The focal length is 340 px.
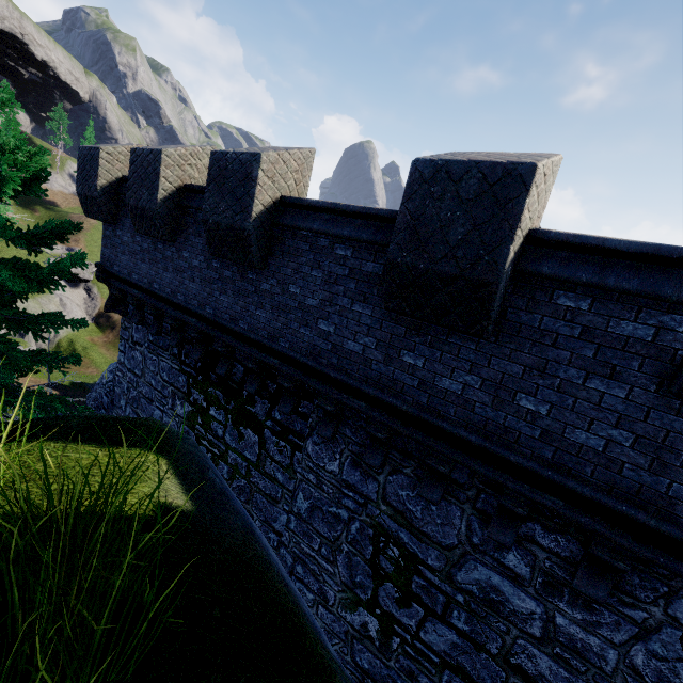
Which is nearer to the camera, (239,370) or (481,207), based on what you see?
(481,207)

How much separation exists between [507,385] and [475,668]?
14.1ft

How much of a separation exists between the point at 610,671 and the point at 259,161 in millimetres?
8186

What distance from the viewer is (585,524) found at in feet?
12.2

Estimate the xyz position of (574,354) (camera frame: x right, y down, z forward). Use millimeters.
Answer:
(2473, 141, 3621)

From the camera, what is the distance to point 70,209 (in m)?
64.9

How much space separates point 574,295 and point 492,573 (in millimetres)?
3878

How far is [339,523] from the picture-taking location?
20.3 ft

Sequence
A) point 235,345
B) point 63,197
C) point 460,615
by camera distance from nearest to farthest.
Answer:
point 460,615, point 235,345, point 63,197

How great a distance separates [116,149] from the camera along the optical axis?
878cm

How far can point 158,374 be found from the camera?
948cm

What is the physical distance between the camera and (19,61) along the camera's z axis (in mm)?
61844

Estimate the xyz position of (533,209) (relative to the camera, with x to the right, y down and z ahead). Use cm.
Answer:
(205, -141, 366)

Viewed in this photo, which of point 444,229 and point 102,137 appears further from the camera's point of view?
point 102,137

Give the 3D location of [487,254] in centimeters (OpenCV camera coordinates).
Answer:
(152, -91, 356)

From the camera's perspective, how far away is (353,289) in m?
5.13

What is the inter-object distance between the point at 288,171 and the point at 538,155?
12.5ft

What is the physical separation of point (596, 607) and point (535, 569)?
0.67 meters

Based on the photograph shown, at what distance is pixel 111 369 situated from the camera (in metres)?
12.1

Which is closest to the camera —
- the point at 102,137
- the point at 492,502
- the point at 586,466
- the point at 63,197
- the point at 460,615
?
the point at 586,466

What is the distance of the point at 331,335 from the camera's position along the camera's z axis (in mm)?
5414

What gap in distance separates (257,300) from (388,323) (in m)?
2.73
